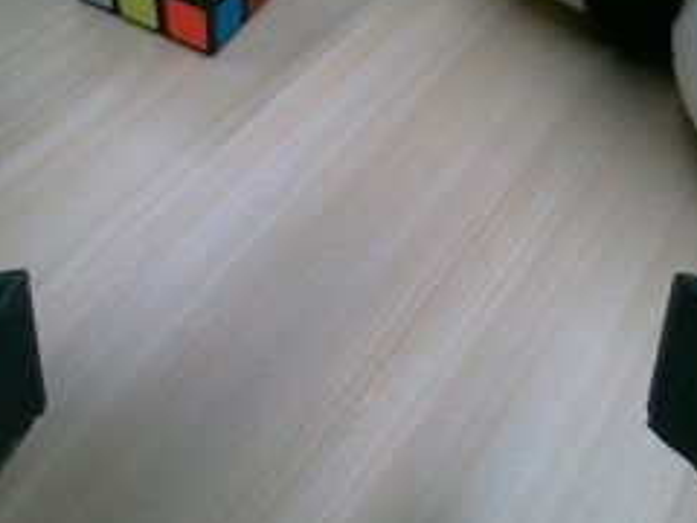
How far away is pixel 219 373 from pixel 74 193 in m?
0.067

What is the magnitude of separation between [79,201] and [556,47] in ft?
0.542

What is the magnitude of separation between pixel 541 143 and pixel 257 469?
0.423ft

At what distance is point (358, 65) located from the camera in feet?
0.679

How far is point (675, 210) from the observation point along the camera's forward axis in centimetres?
19.2

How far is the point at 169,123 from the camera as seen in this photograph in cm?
18.4

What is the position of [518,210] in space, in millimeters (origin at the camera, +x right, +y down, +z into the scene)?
(48, -14, 184)

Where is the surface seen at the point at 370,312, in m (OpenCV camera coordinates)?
(0.005, 0.013, 0.161)

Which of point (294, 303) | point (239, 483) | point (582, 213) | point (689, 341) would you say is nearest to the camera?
point (689, 341)

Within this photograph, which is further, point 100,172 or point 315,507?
point 100,172

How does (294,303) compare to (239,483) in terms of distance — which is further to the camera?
(294,303)

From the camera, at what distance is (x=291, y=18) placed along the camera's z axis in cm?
21.4

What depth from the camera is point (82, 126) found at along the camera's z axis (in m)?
0.179

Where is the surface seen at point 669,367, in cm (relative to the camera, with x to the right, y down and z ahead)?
(4.3, 1.4, 8.9)

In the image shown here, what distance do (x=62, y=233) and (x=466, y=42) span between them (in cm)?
14.6

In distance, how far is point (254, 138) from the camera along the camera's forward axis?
185mm

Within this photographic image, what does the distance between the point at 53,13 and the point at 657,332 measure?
0.680ft

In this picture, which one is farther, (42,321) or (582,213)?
(582,213)

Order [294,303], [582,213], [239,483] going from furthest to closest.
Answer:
[582,213]
[294,303]
[239,483]

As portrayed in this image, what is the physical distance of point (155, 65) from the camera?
0.196 metres

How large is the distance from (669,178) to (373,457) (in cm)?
12.7

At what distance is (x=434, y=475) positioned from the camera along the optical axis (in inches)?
5.62

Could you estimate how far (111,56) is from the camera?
0.640ft
